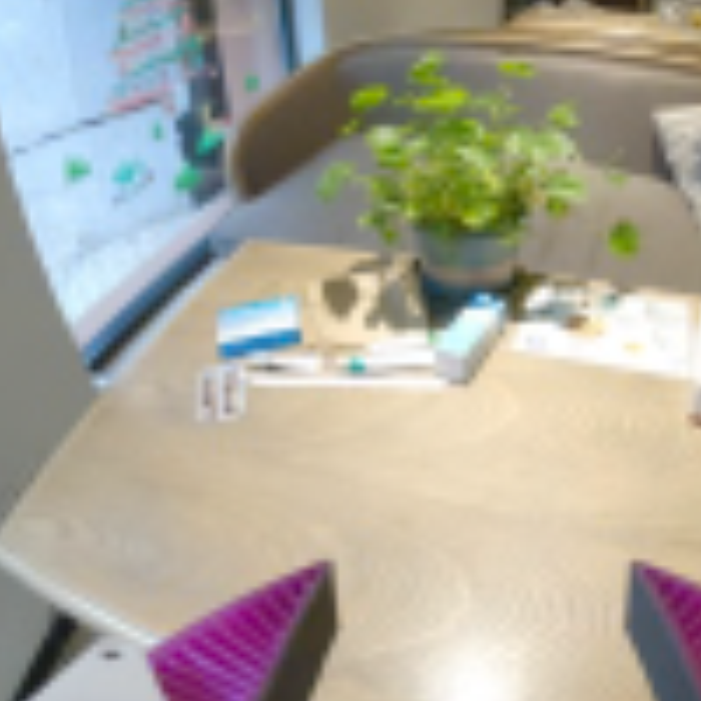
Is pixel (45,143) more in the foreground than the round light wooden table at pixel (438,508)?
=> no
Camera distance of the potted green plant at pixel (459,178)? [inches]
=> 25.9 inches
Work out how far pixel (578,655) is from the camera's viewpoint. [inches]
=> 16.2 inches
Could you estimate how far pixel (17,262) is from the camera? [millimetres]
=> 1013 millimetres
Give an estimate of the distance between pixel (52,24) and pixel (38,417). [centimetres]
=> 83.8 centimetres
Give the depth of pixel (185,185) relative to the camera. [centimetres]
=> 167.7 centimetres
